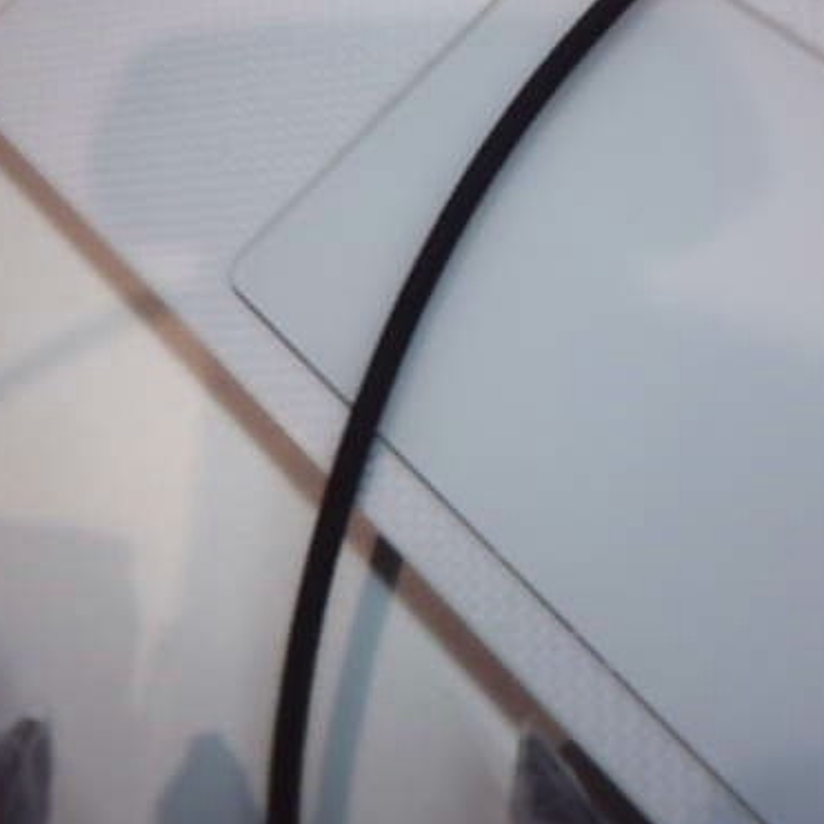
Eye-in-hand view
For the laptop at (x=722, y=458), give the up-or-down offset from the gripper's boresight in the wrist image. Tell me briefly.
=> Moving 14 millimetres up aligns it.
Would the laptop at (x=722, y=458) remain out ahead of the end effector after it moves 53 millimetres forward? Reply YES or NO.
=> NO.
How far across, left or right, is the laptop at (x=722, y=458) from the jaws? Tell me briefly.
=> Should be 46 millimetres right.
